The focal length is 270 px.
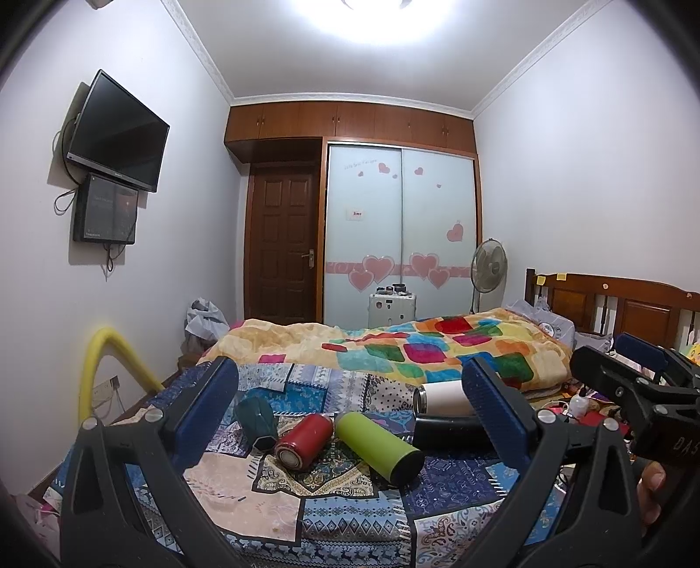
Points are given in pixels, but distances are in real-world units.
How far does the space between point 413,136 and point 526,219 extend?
131.5 cm

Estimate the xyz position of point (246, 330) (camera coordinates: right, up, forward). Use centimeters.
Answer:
(-41.1, -19.3, 99.4)

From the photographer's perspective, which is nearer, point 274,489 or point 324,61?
point 274,489

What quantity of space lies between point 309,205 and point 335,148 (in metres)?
0.779

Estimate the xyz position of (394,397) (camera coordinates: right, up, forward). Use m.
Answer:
(0.129, -0.337, 0.724)

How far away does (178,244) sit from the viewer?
161.1cm

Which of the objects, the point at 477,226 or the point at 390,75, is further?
the point at 477,226

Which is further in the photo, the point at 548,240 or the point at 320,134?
the point at 320,134

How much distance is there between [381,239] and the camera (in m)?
2.357

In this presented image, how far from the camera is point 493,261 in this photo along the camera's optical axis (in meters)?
1.870

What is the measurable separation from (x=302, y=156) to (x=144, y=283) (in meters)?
2.117

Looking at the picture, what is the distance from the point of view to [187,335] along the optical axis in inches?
66.46

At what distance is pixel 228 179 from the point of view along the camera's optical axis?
2451mm

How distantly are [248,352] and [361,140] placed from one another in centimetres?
211.6

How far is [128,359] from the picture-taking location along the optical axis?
3.285ft

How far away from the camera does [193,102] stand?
1432 millimetres

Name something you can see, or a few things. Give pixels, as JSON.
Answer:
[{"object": "patchwork cloth", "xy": [280, 515]}]

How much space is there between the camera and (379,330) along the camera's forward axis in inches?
53.20
